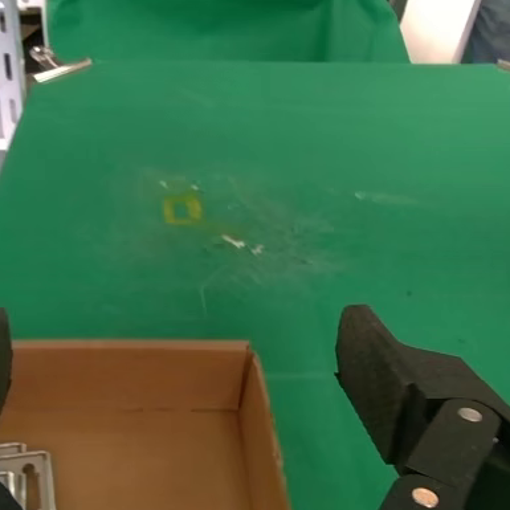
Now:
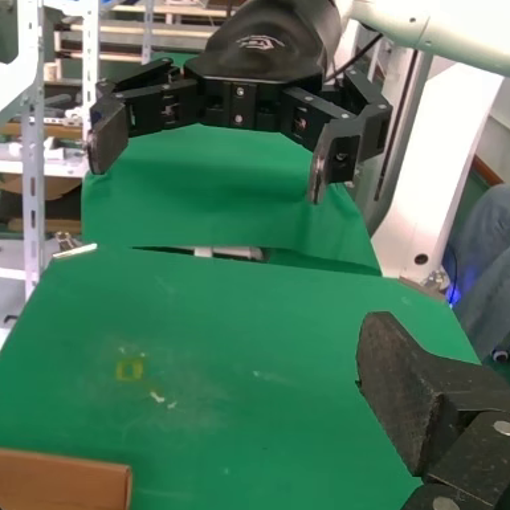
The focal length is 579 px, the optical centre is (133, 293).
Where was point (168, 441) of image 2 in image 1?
[270, 300]
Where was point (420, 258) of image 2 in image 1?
hidden
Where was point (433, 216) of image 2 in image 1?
[451, 25]
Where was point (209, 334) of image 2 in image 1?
[279, 152]
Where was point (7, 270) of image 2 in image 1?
out of view
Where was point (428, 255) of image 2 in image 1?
hidden
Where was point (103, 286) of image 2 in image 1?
[115, 108]
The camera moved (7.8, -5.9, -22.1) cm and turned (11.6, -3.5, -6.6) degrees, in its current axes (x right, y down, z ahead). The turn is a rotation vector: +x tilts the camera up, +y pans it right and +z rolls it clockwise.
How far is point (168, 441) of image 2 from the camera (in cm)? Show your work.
In image 1: (270, 300)
Lens distortion: small
With the camera's turn undone = (270, 300) rotated by (-11.6, 3.5, 6.6) degrees = (303, 439)
Disparity in x = 303 − 168 = 135 px
Pixels from centre = 303 − 133 = 170 px
Depth = (focal length × move right − pixels from centre × move ahead) ÷ disparity = (579 × 7.8 − 170 × (-22.1)) ÷ 135 = (4516.2 − (-3757)) ÷ 135 = 8273.2 ÷ 135 = 61.3 cm
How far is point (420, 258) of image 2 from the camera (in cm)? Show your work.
In image 1: hidden, so can't triangulate
Estimated depth ≈ 204.1 cm
